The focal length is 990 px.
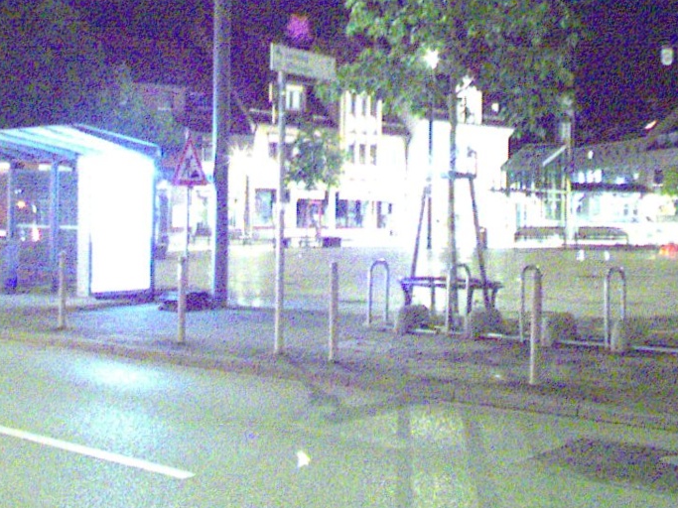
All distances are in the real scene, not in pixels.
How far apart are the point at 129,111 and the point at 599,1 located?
20.6 meters

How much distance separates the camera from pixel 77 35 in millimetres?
33405

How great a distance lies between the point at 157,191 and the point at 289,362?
662 centimetres

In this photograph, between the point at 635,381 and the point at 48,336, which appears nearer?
the point at 635,381

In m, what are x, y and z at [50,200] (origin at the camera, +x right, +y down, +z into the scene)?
(-5.37, -0.94, 17.93)

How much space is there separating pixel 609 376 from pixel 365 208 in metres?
54.9

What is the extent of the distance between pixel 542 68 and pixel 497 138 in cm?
5571

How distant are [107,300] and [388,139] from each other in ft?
155

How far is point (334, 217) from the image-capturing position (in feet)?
189

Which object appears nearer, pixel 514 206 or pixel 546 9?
pixel 546 9

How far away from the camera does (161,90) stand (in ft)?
162

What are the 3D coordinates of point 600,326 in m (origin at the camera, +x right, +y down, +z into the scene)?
(3.06, 0.82, 12.20)

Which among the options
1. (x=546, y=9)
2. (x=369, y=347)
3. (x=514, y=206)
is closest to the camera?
(x=369, y=347)

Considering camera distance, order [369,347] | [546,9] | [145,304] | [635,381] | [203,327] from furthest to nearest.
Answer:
[145,304] → [203,327] → [546,9] → [369,347] → [635,381]

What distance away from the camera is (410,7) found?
12.3 m

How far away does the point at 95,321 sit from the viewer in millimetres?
12631

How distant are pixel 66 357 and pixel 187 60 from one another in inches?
1820

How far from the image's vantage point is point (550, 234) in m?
39.7

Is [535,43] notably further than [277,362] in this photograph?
Yes

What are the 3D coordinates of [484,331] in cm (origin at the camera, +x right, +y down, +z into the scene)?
(155, 81, 1097)

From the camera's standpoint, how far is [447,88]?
12.0 m

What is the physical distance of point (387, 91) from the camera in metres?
11.3

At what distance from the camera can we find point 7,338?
37.2ft
